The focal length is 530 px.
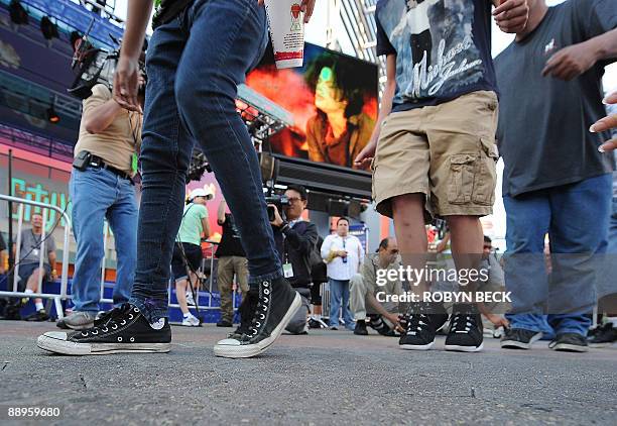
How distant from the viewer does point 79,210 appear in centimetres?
251

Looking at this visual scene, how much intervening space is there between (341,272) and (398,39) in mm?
4812

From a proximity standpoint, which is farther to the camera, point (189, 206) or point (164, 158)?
point (189, 206)

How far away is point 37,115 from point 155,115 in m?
7.19

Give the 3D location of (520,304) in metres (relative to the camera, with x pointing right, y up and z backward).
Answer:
(0.98, -0.42, -2.46)

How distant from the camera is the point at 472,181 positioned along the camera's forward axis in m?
1.84

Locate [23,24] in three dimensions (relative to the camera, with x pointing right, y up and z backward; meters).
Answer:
(-3.61, 2.38, -6.73)

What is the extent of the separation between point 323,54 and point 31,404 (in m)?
12.7

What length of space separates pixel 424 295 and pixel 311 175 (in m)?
9.34

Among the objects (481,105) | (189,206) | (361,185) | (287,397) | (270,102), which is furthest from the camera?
(361,185)

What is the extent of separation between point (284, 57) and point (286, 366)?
0.77m

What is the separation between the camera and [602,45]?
1.45 metres

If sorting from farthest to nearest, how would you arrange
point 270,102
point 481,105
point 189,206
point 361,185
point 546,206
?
1. point 361,185
2. point 270,102
3. point 189,206
4. point 546,206
5. point 481,105

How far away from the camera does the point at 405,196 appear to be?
193 centimetres

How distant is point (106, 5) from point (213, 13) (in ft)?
20.8

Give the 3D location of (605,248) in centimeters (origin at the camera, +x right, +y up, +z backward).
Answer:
(140, -17, -250)

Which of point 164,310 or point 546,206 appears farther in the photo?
point 546,206

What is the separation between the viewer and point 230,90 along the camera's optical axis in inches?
51.9

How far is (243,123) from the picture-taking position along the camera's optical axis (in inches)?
52.6

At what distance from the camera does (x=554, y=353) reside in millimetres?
2035

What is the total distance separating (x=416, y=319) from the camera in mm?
1887

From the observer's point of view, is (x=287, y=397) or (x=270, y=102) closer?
(x=287, y=397)

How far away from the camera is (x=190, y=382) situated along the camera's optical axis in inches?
30.5
